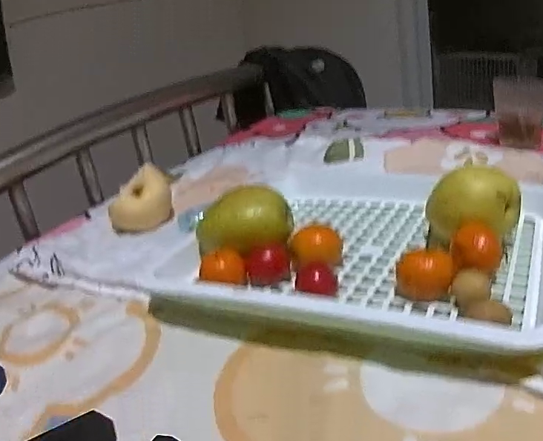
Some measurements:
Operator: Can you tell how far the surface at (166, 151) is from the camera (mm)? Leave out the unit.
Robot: 2175
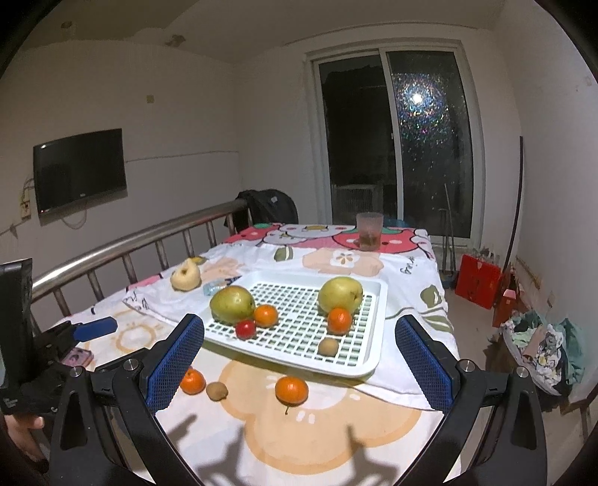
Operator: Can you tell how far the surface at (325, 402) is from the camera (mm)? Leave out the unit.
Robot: 231
